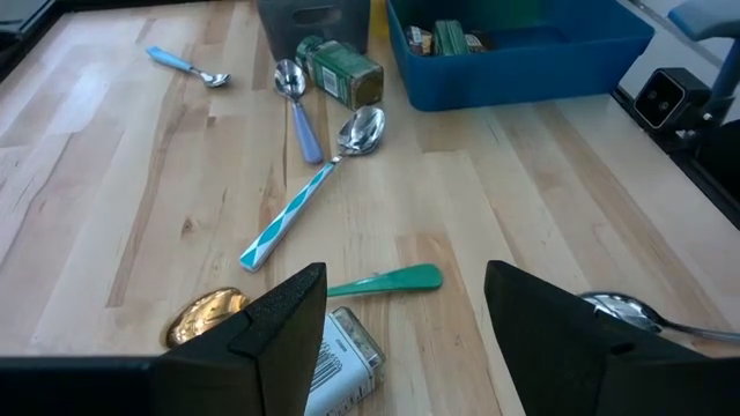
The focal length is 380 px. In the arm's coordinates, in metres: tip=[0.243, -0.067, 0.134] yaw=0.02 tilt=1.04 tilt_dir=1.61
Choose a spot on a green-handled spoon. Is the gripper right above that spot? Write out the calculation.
Green-handled spoon: pixel (417, 277)
Going straight down, the gripper lands at: (396, 402)
Error right in the picture ~ 0.019 m
Error up in the picture ~ 0.082 m
Picture right, in the arm's axes = (cos(yaw), sin(yaw)) = (cos(0.02), sin(0.02)) = (1.000, 0.020)
Picture up, in the arm's axes = (-sin(yaw), cos(yaw)) = (-0.020, 1.000)
Move = error right * picture right + error up * picture up = 0.019 * (1.000, 0.020) + 0.082 * (-0.020, 1.000) = (0.017, 0.082) m
New position = tip + move = (0.243, -0.067) + (0.017, 0.082) = (0.260, 0.015) m
Distance to move = sqrt(0.017**2 + 0.082**2) = 0.084 m
Lined up (within 0.02 m)? 0.084 >= 0.02, so no
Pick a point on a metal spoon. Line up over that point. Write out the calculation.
Metal spoon: pixel (361, 133)
Going straight down, the gripper lands at: (396, 402)
Error right in the picture ~ -0.026 m
Error up in the picture ~ 0.234 m
Picture right, in the arm's axes = (cos(yaw), sin(yaw)) = (cos(0.02), sin(0.02)) = (1.000, 0.020)
Picture up, in the arm's axes = (-sin(yaw), cos(yaw)) = (-0.020, 1.000)
Move = error right * picture right + error up * picture up = -0.026 * (1.000, 0.020) + 0.234 * (-0.020, 1.000) = (-0.031, 0.233) m
New position = tip + move = (0.243, -0.067) + (-0.031, 0.233) = (0.212, 0.166) m
Distance to move = sqrt((-0.031)**2 + 0.233**2) = 0.235 m
Lined up before moving (within 0.02 m)? 0.235 >= 0.02, so no
